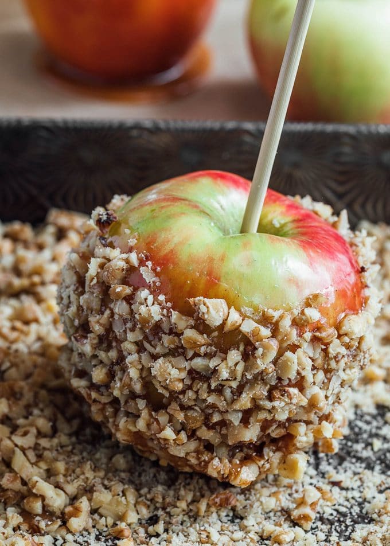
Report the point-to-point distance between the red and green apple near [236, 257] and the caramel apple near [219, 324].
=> 0.8 inches
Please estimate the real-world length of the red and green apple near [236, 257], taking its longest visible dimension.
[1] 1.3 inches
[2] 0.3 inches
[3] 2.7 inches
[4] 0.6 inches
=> 3
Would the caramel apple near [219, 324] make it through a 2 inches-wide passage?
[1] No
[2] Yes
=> 1
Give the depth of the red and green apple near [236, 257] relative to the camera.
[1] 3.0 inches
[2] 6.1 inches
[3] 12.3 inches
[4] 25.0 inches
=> 3
